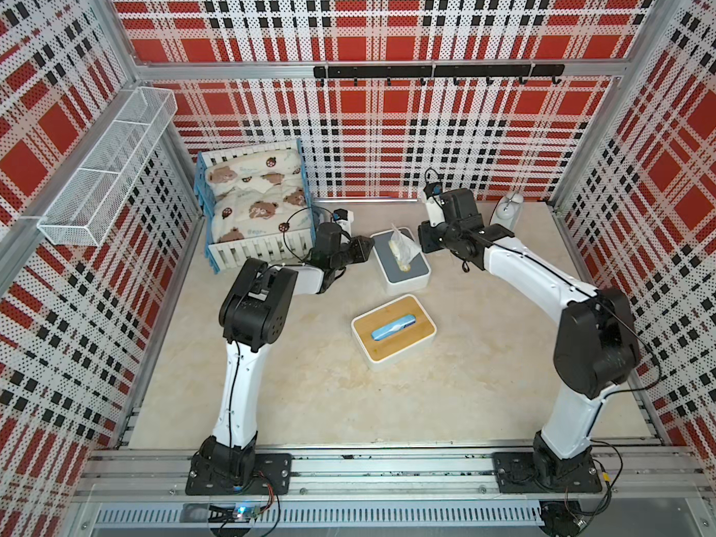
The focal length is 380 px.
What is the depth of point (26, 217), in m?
0.62
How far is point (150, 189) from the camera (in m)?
1.01
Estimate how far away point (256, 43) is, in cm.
88.4
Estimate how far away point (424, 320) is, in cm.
90.9
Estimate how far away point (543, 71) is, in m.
0.91
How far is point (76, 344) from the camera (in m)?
0.74
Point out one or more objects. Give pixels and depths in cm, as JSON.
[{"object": "blue tissue paper pack", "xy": [383, 331], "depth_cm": 89.9}, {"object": "wooden tissue box lid", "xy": [383, 331], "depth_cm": 90.0}, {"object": "aluminium base rail", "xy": [335, 491], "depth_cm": 74.3}, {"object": "white wire mesh shelf", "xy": [83, 216], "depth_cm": 69.5}, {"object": "bear print pillow", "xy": [262, 193], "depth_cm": 114.5}]
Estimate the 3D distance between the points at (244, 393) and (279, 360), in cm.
27.9
